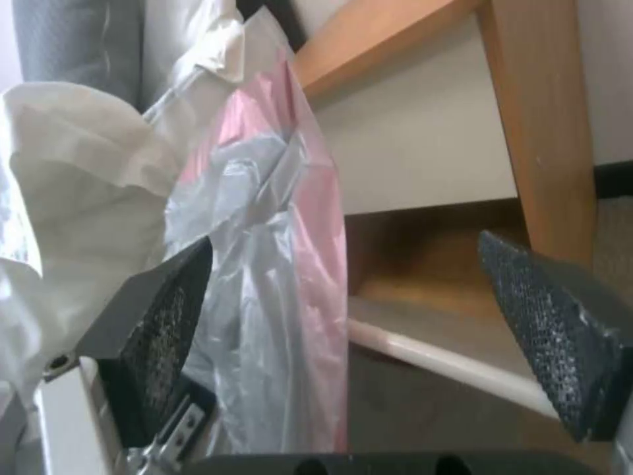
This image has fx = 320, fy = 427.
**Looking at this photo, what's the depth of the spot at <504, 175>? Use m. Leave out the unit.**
0.322

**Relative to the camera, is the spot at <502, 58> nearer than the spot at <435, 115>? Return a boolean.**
true

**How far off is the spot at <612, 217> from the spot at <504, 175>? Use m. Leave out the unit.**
0.422

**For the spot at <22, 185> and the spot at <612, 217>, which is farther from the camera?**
spot at <612, 217>

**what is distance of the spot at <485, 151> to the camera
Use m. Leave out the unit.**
0.319

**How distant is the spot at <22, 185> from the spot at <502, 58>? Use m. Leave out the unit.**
0.448

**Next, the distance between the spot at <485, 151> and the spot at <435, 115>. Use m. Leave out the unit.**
0.057

